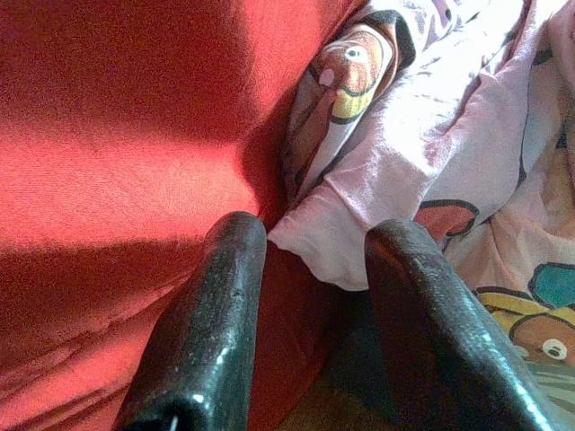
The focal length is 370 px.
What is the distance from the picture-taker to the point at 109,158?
0.105 m

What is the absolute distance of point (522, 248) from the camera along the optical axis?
21.9 centimetres

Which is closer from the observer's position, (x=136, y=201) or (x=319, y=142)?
(x=136, y=201)

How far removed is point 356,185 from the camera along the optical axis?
0.687 ft

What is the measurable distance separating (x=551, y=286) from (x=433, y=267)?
0.633 ft

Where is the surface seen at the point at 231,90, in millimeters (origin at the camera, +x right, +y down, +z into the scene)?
(-21, -47, 133)

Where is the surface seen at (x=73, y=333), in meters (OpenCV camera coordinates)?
(-0.074, 0.041, 0.124)

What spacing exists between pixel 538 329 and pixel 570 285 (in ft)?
0.106

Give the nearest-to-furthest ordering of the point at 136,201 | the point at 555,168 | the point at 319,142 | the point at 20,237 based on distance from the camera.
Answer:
the point at 20,237 < the point at 136,201 < the point at 319,142 < the point at 555,168

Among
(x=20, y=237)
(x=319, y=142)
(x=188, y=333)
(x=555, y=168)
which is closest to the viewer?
(x=188, y=333)

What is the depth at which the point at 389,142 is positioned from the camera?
0.682 ft

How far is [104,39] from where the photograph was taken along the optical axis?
0.085m

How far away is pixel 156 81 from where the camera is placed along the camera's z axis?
0.337ft

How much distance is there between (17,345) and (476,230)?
0.805 ft

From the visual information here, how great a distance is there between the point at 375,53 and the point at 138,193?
0.469 ft

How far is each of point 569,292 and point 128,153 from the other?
246 mm

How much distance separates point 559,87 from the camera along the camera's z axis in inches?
9.75

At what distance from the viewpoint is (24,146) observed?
0.085m

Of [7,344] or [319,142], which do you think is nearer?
[7,344]

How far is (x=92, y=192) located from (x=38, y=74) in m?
0.035

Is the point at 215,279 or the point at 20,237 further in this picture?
the point at 20,237

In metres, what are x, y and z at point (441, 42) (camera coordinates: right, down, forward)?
(0.105, -0.119, 0.244)

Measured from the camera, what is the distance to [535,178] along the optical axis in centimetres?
22.9
